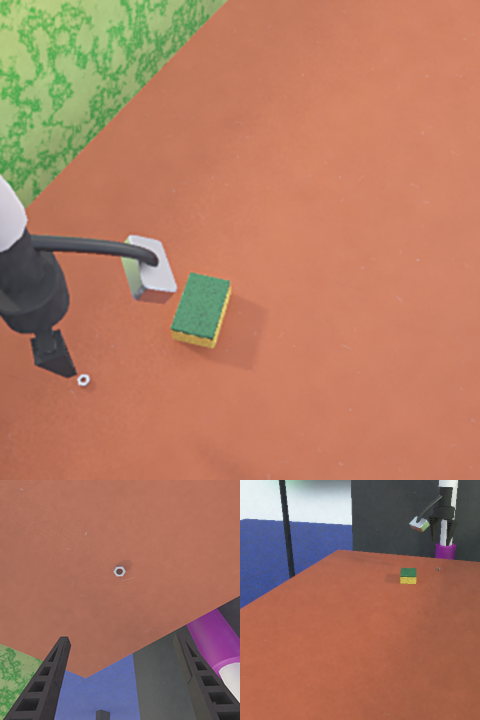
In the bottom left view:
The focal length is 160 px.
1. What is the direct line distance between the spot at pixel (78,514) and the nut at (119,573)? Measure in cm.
Straight line: 7.7 centimeters.
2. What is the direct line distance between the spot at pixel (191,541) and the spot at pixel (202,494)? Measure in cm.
Straight line: 4.4 centimeters.
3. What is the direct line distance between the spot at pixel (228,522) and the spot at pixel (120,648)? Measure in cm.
Straight line: 24.7 centimeters.
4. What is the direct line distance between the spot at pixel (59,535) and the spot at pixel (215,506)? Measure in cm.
Straight line: 16.1 centimeters.
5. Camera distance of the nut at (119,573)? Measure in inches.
About 7.9 inches.
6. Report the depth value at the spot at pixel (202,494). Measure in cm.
Looks like 15.4 centimeters.
